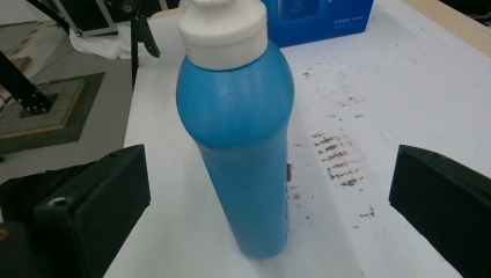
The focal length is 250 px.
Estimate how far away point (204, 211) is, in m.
0.24
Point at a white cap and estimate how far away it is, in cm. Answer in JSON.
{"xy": [222, 24], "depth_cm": 8.0}
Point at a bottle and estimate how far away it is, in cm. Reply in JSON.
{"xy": [234, 95], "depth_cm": 9.1}
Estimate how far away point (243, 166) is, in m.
0.11
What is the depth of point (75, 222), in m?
0.06
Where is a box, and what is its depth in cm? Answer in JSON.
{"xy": [303, 20], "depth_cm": 38.4}
